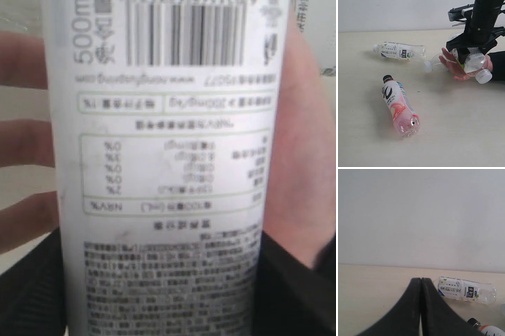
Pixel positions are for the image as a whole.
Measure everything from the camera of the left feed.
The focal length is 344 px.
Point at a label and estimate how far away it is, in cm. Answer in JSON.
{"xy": [165, 161], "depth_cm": 7.7}
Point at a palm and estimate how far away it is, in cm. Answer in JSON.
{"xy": [305, 161], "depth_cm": 14.3}
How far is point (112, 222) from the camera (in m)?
0.081
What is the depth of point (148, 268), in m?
0.084
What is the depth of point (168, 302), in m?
0.087
